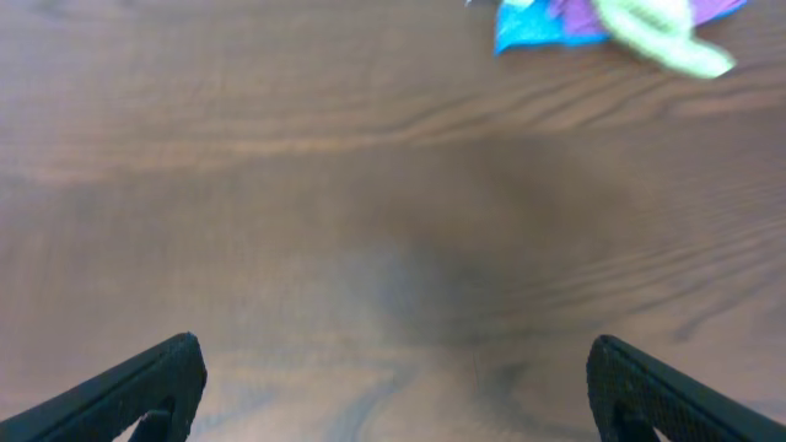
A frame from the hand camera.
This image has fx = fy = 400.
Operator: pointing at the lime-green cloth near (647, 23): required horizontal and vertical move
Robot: right 0.22 m, then up 0.08 m
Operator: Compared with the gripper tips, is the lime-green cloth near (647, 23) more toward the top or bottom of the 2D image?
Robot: top
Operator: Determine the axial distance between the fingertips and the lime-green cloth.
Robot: 0.32 m
